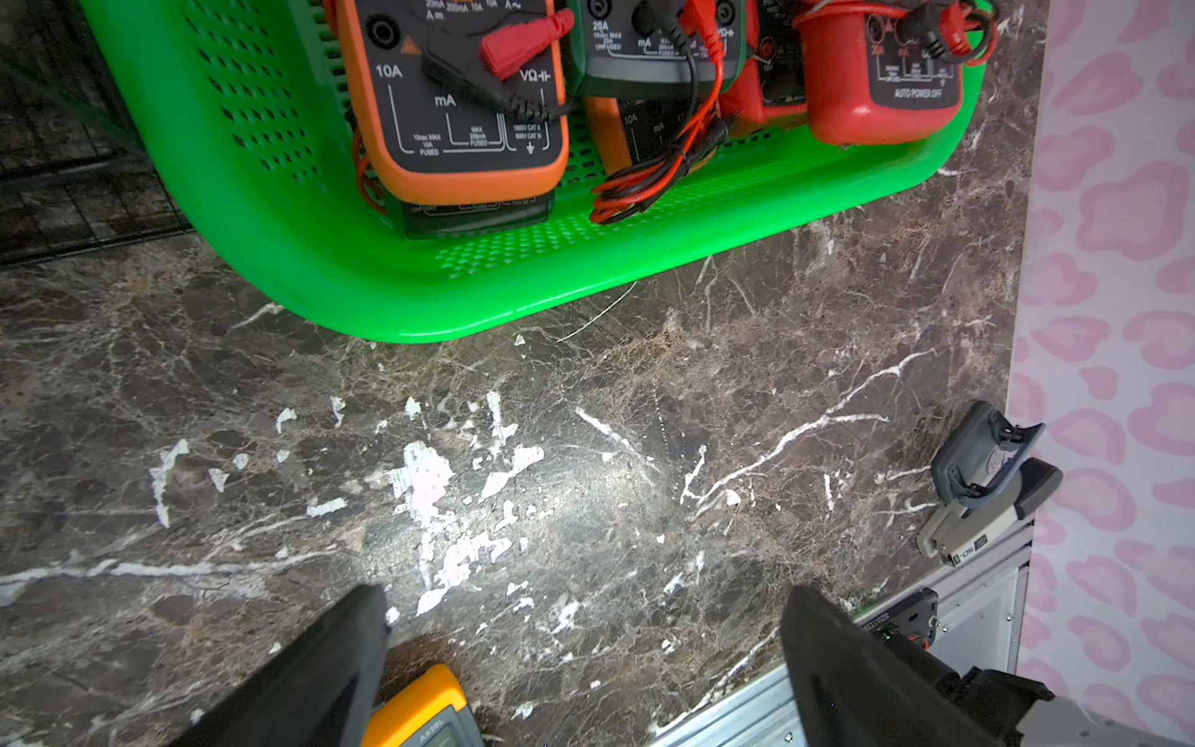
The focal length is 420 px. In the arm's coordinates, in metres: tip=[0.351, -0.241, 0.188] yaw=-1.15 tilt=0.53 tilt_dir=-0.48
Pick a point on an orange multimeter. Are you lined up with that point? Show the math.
Orange multimeter: at (450, 151)
Spot straight below the gripper: (464, 421)
Offset right in the image ≈ -0.013 m
Offset up in the image ≈ 0.114 m
Image right, in the arm's axes = (cos(yaw), sin(yaw)) = (cos(-1.15), sin(-1.15)) = (0.408, -0.913)
Image up, in the arm's axes = (-sin(yaw), cos(yaw)) = (0.913, 0.408)
Move = offset right × image right + offset up × image up = -0.013 × (0.408, -0.913) + 0.114 × (0.913, 0.408) = (0.099, 0.058) m
Target = tip + move = (0.351, -0.241) + (0.099, 0.058) = (0.450, -0.183) m
Distance to move = √(0.099² + 0.058²) = 0.115 m
Lined up (within 0.02 m)? 0.115 ≥ 0.02, so no
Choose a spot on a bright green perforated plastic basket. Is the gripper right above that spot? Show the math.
Bright green perforated plastic basket: at (230, 73)
Spot straight below the gripper: (464, 421)
Offset right in the image ≈ -0.080 m
Offset up in the image ≈ 0.135 m
Image right, in the arm's axes = (cos(yaw), sin(yaw)) = (cos(-1.15), sin(-1.15)) = (0.408, -0.913)
Image up, in the arm's axes = (-sin(yaw), cos(yaw)) = (0.913, 0.408)
Move = offset right × image right + offset up × image up = -0.080 × (0.408, -0.913) + 0.135 × (0.913, 0.408) = (0.091, 0.128) m
Target = tip + move = (0.351, -0.241) + (0.091, 0.128) = (0.442, -0.113) m
Distance to move = √(0.091² + 0.128²) = 0.157 m
Lined up (within 0.02 m)? 0.157 ≥ 0.02, so no
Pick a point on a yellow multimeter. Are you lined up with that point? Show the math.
Yellow multimeter: at (425, 717)
Spot straight below the gripper: (464, 421)
Offset right in the image ≈ -0.033 m
Offset up in the image ≈ -0.150 m
Image right, in the arm's axes = (cos(yaw), sin(yaw)) = (cos(-1.15), sin(-1.15)) = (0.408, -0.913)
Image up, in the arm's axes = (-sin(yaw), cos(yaw)) = (0.913, 0.408)
Move = offset right × image right + offset up × image up = -0.033 × (0.408, -0.913) + (-0.150) × (0.913, 0.408) = (-0.150, -0.031) m
Target = tip + move = (0.351, -0.241) + (-0.150, -0.031) = (0.201, -0.272) m
Distance to move = √((-0.150)² + (-0.031)²) = 0.153 m
Lined up (within 0.02 m)? 0.153 ≥ 0.02, so no
